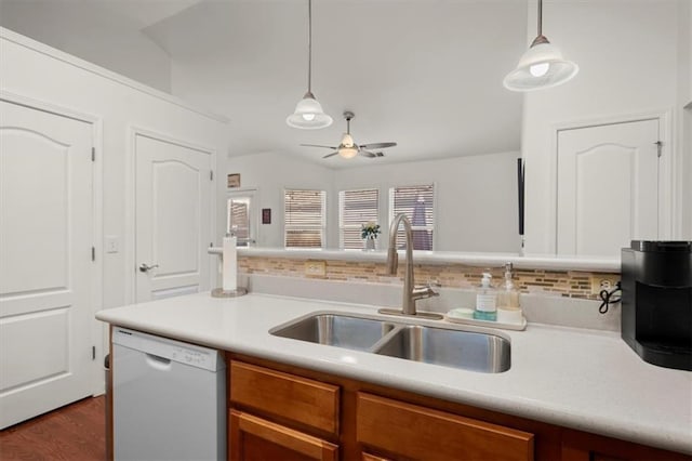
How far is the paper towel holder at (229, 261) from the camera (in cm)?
174.1
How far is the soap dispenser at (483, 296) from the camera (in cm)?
121.2
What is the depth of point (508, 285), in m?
1.216
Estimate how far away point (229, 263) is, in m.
1.734
